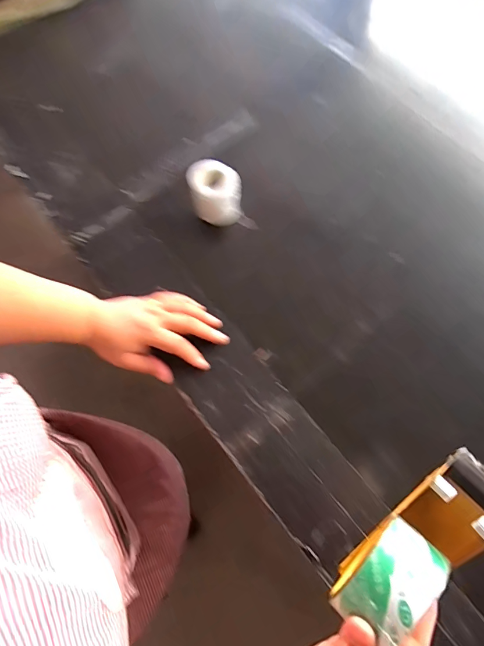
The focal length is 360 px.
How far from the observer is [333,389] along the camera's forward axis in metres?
0.453

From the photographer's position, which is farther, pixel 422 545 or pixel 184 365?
pixel 184 365

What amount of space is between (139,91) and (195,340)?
2.646ft

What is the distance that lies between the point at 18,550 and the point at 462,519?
328 mm

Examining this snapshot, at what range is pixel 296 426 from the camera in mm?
443

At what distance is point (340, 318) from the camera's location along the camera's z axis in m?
0.502

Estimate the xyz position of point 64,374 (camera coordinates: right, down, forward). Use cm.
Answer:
(-55.3, 16.0, 113.2)

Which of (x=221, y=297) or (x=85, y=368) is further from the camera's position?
(x=85, y=368)

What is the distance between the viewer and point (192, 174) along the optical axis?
0.500 meters

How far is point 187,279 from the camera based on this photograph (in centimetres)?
55.2

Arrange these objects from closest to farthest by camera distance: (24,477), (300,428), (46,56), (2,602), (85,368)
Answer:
(2,602) < (24,477) < (300,428) < (46,56) < (85,368)

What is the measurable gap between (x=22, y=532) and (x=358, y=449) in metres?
0.343

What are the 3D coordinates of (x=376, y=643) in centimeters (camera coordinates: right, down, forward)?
(9.2, 21.8, 24.8)

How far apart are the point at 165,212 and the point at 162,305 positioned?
0.158 m

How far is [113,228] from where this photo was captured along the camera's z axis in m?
0.540

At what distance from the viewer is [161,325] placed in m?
0.446

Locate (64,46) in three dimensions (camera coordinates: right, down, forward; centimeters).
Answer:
(-36.1, -56.4, 74.2)

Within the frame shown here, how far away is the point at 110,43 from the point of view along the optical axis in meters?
0.780

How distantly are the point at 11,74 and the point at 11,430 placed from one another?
859 mm

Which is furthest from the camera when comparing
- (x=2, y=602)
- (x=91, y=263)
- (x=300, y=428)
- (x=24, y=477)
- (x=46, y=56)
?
(x=46, y=56)

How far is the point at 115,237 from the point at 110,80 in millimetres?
583

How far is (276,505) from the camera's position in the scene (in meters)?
0.419

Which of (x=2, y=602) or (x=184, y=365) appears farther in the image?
(x=184, y=365)
